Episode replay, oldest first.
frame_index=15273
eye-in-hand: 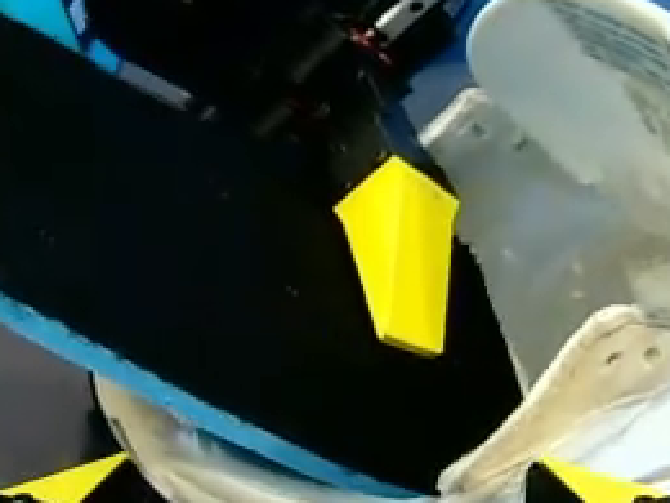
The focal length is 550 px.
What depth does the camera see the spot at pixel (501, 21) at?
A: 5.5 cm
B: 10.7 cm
B: 10.7 cm
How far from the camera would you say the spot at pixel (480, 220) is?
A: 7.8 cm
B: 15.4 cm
B: 15.4 cm
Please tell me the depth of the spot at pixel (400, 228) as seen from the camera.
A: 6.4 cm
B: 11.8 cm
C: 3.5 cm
B: 11.8 cm
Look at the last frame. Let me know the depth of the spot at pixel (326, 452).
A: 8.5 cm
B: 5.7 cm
A: 8.5 cm
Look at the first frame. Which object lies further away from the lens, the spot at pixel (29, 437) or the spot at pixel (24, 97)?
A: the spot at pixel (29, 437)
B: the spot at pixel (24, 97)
A: the spot at pixel (29, 437)
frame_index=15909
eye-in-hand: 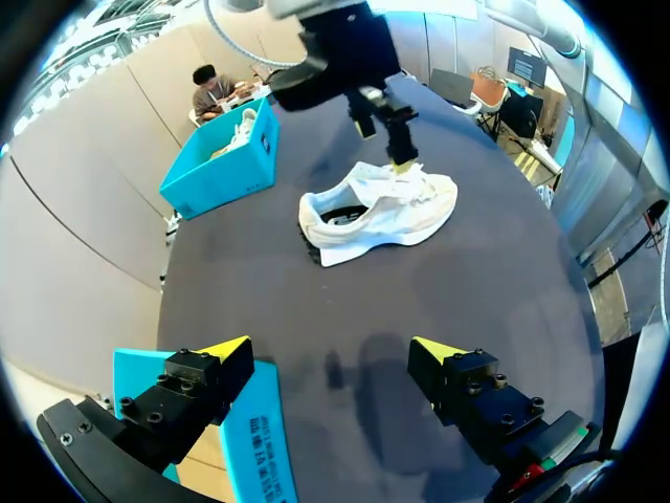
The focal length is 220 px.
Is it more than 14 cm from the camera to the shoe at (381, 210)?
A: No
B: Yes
B: Yes
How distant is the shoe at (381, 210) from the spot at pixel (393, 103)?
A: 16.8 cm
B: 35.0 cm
A: 16.8 cm
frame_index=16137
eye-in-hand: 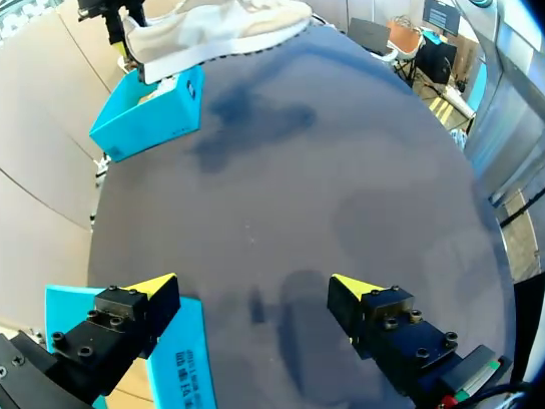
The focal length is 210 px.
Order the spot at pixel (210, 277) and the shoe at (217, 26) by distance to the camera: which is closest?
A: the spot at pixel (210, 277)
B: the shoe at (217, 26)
B: the shoe at (217, 26)
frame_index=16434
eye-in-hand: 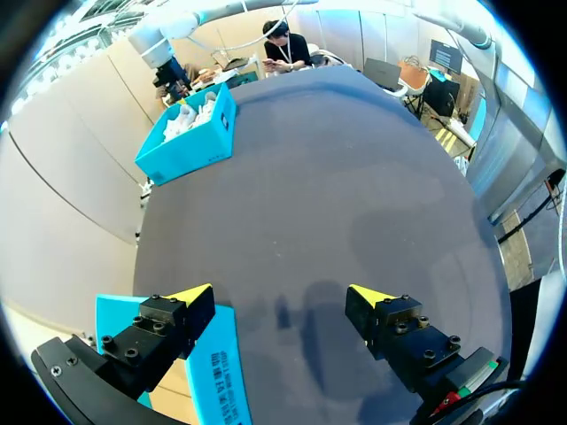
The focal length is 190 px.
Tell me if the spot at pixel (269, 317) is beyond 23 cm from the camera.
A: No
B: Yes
B: Yes
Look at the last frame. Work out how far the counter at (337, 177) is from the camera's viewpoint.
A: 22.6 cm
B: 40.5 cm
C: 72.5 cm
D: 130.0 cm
B: 40.5 cm
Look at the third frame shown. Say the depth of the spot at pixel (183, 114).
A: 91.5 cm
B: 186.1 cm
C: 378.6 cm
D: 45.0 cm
D: 45.0 cm
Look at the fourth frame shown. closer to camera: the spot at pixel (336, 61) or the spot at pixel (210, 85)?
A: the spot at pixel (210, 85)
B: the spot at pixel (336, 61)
B: the spot at pixel (336, 61)
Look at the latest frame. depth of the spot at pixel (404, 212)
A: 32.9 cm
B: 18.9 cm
A: 32.9 cm
